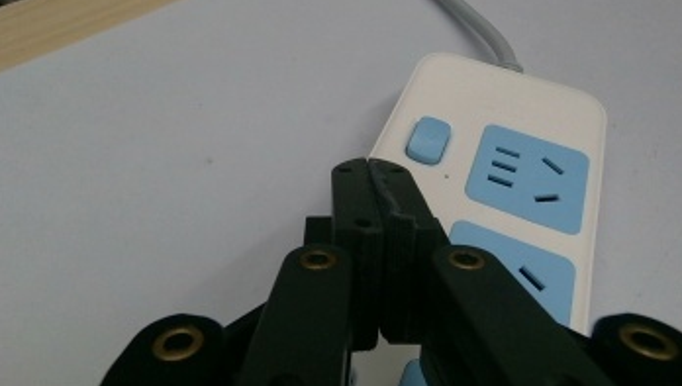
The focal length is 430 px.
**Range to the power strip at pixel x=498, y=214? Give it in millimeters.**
Approx. 128 millimeters.

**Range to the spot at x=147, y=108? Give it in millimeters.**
Approx. 190 millimeters.

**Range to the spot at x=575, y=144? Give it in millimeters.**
Approx. 145 millimeters.

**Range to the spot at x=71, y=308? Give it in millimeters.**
Approx. 137 millimeters.

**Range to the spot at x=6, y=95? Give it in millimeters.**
Approx. 192 millimeters.

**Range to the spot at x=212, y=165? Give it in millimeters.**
Approx. 173 millimeters.

